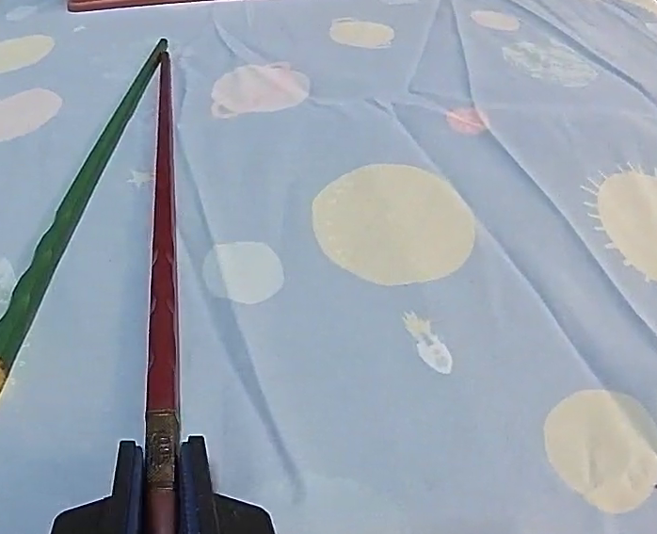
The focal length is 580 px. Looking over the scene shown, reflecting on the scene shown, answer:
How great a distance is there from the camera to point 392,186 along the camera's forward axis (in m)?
0.20

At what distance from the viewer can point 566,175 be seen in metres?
0.21

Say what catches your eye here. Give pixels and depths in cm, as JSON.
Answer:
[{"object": "green chopstick", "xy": [58, 248], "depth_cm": 16.8}, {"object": "red chopstick", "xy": [163, 248], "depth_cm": 16.7}]

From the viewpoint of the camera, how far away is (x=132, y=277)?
16.2 centimetres

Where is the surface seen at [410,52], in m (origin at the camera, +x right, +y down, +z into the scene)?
(0.045, -0.104, 0.274)

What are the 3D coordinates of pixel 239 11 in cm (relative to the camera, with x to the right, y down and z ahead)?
(-4.3, -14.6, 31.0)

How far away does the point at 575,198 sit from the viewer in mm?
200

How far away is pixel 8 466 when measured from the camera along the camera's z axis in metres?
0.12

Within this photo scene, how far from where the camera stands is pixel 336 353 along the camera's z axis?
14.7 cm

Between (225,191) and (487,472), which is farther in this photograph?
(225,191)

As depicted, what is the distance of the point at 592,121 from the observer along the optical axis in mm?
241

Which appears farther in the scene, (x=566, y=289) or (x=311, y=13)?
(x=311, y=13)

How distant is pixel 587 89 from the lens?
0.26 meters

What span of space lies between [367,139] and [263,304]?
8.9 cm

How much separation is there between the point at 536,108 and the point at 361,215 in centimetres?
11.4

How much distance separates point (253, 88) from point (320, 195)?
7.9 cm

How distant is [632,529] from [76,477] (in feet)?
0.43

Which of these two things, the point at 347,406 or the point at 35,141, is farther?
the point at 35,141
